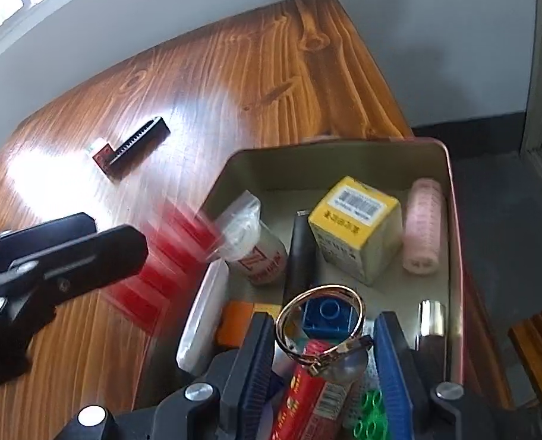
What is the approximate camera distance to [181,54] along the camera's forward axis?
2.264ft

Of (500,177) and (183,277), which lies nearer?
(183,277)

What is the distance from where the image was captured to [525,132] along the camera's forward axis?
1.06 m

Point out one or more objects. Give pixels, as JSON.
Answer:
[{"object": "gold ring", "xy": [321, 320]}]

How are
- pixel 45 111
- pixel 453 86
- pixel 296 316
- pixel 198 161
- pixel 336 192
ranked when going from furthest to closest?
1. pixel 453 86
2. pixel 45 111
3. pixel 198 161
4. pixel 336 192
5. pixel 296 316

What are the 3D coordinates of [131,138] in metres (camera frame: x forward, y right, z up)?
(0.485, -0.200, 0.115)

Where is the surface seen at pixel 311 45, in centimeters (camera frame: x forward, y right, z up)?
(52.5, 5.6, 27.4)

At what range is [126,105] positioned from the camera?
0.61 m

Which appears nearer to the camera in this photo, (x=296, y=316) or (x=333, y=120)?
(x=296, y=316)

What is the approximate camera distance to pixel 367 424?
161 mm

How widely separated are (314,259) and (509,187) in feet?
3.76

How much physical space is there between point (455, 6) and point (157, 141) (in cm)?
84.4

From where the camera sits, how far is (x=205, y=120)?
47.2cm

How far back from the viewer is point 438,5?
2.548ft

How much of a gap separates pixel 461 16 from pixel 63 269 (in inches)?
41.98

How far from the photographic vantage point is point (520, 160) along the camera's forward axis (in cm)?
112.5

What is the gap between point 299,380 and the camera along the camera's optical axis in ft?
0.59

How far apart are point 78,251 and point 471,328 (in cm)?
22.4
